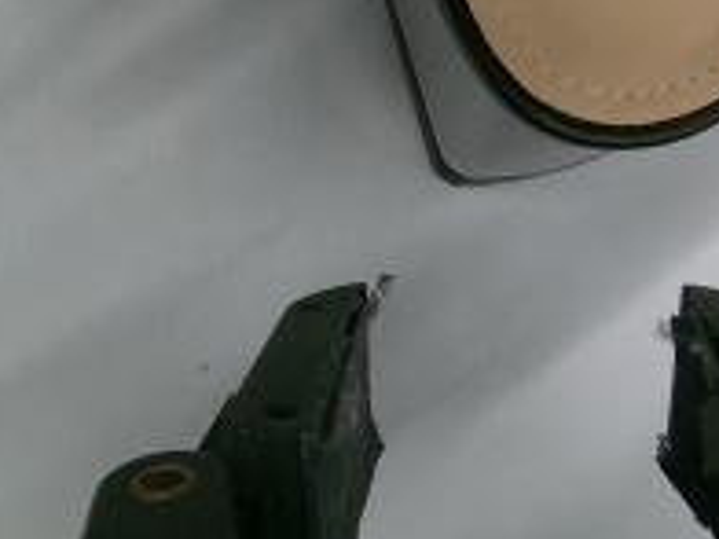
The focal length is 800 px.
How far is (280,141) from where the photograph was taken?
0.164 m

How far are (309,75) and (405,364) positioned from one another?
6.1 cm

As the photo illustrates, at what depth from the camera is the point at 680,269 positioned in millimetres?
164

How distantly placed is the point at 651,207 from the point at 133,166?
105 millimetres

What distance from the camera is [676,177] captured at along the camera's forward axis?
0.164 m

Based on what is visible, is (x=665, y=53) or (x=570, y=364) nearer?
(x=665, y=53)

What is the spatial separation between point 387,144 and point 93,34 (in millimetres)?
60

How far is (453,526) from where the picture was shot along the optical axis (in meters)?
0.160

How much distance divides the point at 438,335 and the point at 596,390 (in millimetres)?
35

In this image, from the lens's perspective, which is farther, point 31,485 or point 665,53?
point 31,485

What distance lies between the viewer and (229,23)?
164mm

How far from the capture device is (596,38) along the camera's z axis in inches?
4.71

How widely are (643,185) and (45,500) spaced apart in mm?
136

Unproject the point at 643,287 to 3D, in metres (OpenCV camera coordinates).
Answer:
(0.061, 0.004, 0.163)

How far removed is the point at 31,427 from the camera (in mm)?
160

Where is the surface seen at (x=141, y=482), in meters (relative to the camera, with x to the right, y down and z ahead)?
(-0.019, 0.019, 0.073)

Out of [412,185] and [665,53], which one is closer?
[665,53]

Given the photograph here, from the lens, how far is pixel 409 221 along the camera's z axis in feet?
0.536

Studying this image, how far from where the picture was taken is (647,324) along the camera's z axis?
16.3 centimetres

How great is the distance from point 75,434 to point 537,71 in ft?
0.361

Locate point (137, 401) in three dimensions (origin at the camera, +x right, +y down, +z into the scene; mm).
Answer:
(-43, 26, 161)
